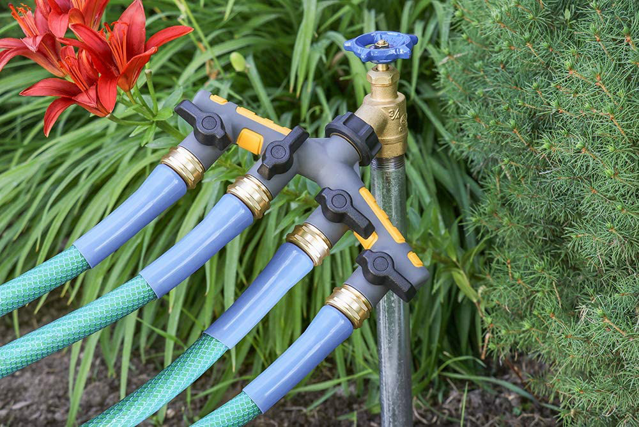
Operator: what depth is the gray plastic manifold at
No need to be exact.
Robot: About 82 centimeters
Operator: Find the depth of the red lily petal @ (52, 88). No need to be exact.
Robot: About 82 centimeters
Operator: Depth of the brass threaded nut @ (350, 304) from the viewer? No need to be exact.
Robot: About 82 centimeters
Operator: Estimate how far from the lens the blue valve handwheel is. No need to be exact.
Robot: About 84 centimeters
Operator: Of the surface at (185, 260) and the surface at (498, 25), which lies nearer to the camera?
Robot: The surface at (185, 260)
